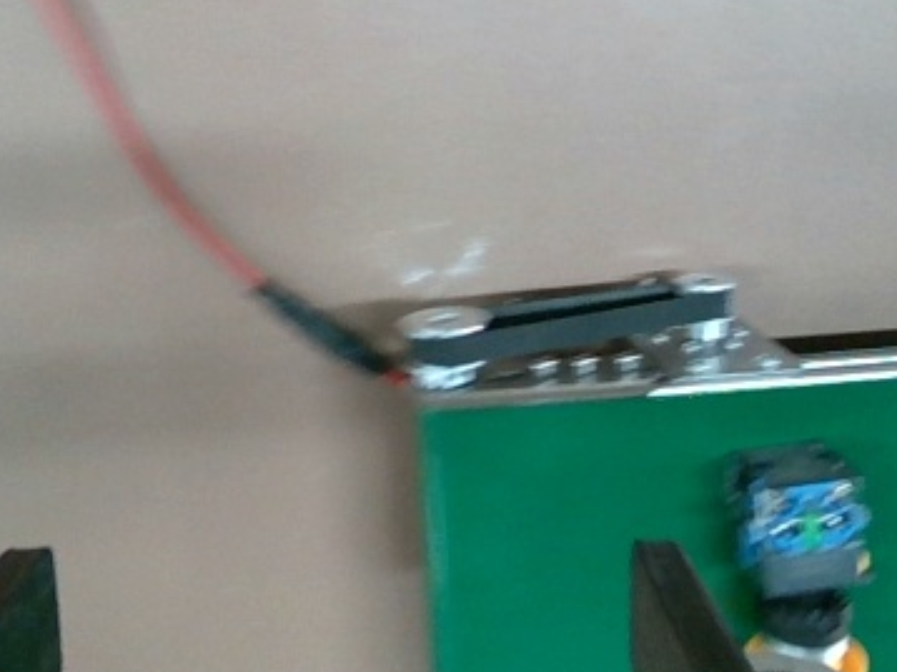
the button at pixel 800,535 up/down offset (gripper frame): Down: 6.5 cm.
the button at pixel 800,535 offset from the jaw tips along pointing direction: 15.7 cm.
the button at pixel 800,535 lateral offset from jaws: Right: 14.1 cm.
